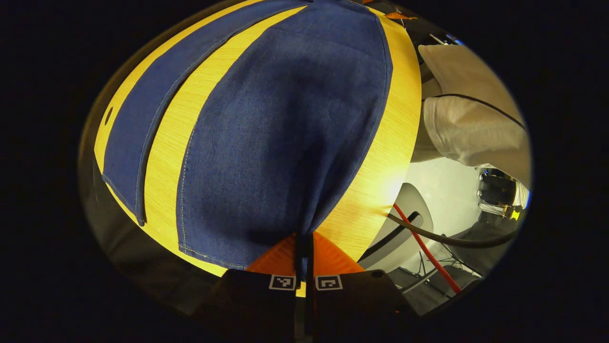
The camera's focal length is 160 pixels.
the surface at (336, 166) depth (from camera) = 7 cm
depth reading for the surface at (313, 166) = 7 cm
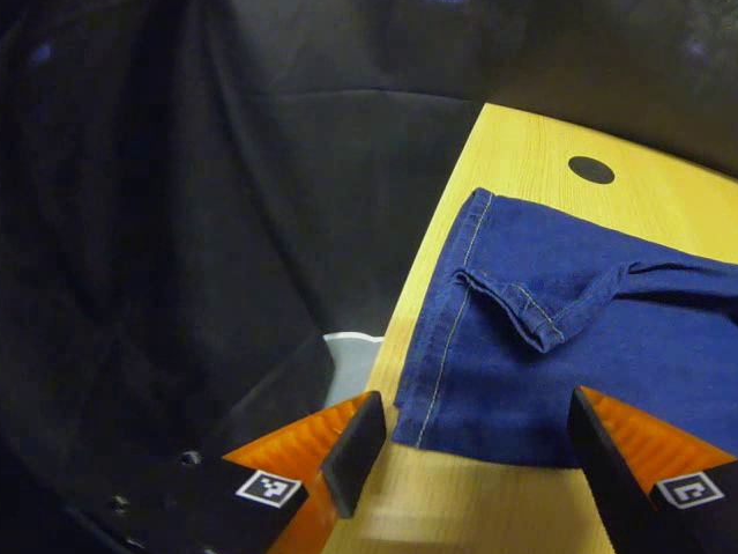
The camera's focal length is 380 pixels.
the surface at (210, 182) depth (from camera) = 49 cm
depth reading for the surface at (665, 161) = 34 cm
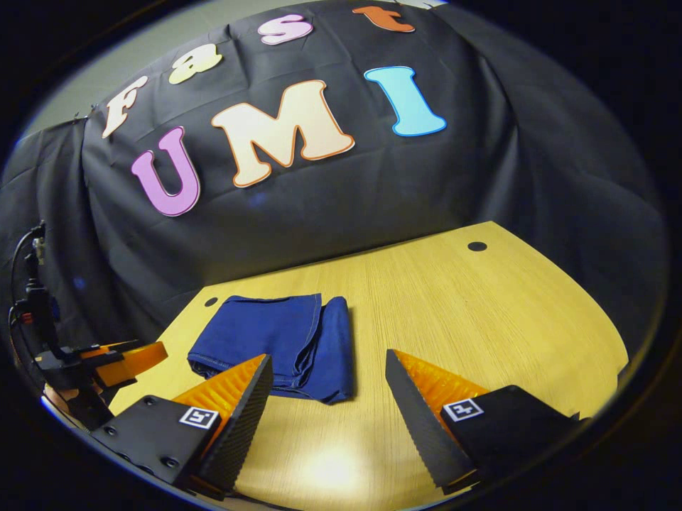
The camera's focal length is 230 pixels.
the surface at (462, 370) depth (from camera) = 26 cm
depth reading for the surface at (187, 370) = 39 cm
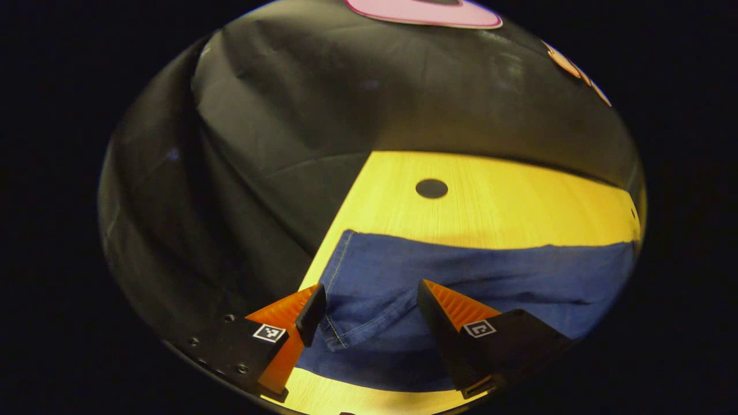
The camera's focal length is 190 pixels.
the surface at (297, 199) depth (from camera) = 56 cm
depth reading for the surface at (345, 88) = 28 cm
